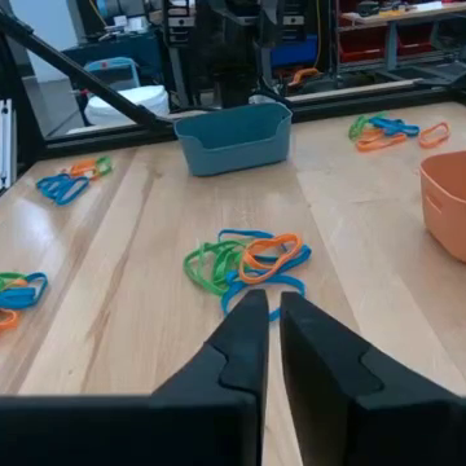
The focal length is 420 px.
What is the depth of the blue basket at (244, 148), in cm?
53.8
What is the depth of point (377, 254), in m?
0.358
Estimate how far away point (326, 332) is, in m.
0.080
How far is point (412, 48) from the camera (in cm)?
331.4
